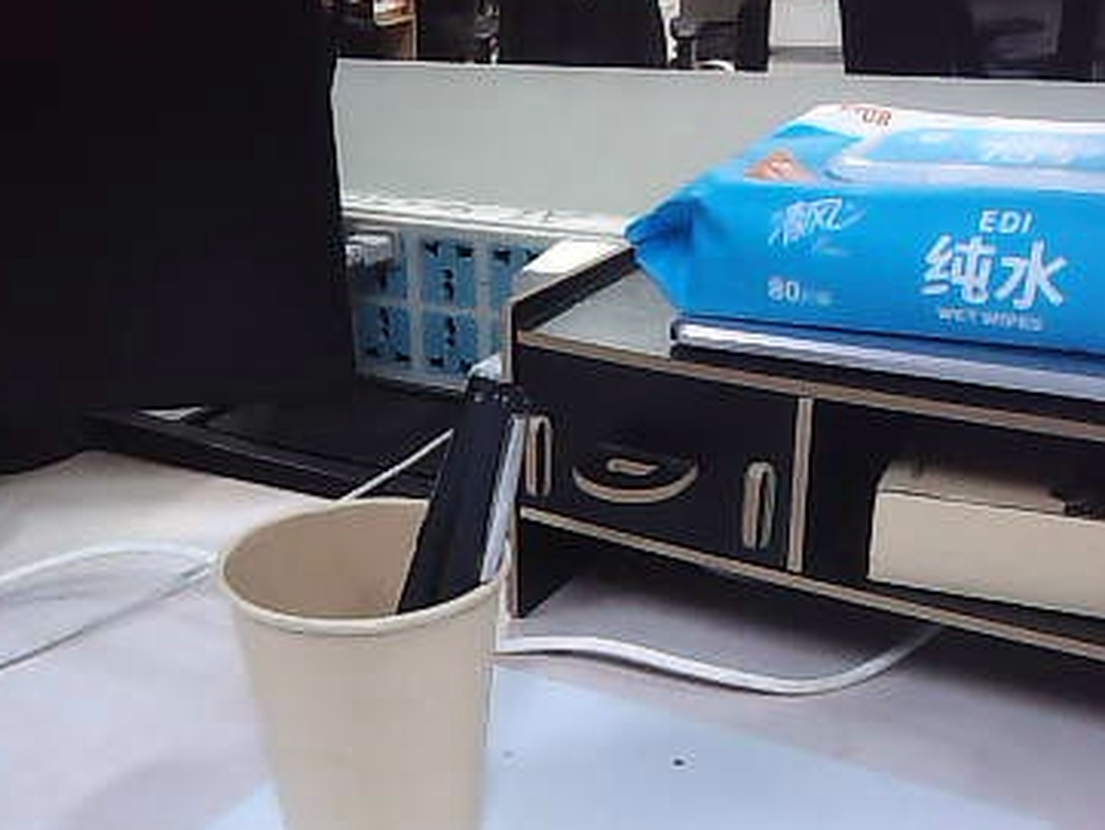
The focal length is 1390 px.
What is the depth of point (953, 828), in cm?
39.9
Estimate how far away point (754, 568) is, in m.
0.46
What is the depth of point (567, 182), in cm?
69.5
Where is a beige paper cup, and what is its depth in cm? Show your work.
Position in the image: (371, 693)
Opposite edges: (265, 732), (490, 673)
Size in pixels = √((490 - 265)² + (732 - 673)²) = 233 px
Real size ≈ 6.0 cm
Depth = focal length · real size / size in pixels = 1390 · 6.0 / 233 = 35.8 cm
